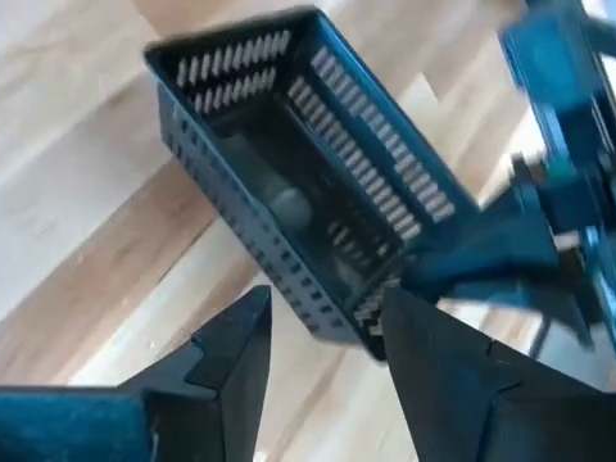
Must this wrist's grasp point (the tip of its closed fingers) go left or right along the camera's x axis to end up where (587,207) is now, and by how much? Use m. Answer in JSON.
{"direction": "right", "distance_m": 0.100}

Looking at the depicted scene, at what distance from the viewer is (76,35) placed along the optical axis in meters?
0.206

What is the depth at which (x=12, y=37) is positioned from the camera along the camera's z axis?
7.52 inches

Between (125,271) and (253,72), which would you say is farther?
(253,72)

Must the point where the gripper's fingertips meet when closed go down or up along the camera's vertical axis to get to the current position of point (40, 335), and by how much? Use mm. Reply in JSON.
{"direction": "down", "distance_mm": 30}

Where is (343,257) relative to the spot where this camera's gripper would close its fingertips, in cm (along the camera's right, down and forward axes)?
(1.6, -0.3, 16.9)

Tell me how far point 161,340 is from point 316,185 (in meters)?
0.136

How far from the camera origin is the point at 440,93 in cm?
37.3

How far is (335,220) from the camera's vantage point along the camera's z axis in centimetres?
27.9

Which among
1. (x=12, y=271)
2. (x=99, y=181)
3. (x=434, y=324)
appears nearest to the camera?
(x=434, y=324)

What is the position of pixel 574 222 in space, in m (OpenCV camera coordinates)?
(0.105, -0.003, 0.165)

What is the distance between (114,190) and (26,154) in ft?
0.139

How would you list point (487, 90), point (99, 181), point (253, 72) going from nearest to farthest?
point (99, 181), point (253, 72), point (487, 90)

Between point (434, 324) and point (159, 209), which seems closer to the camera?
point (434, 324)

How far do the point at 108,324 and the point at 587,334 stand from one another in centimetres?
22.8

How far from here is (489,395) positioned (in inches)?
2.36

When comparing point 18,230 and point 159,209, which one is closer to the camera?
point 18,230

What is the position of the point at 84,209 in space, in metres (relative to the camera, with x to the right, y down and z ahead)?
(-0.114, -0.011, 0.207)

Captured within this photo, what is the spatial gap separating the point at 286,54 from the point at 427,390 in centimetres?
22.0

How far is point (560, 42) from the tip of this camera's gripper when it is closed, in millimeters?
132

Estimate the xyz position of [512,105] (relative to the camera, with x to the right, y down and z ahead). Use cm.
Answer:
(21.5, -13.1, 44.1)

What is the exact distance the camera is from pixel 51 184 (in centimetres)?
19.9

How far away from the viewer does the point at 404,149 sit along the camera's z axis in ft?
0.820

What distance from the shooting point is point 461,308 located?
386mm

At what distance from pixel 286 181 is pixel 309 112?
0.155ft

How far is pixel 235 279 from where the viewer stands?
0.837 ft
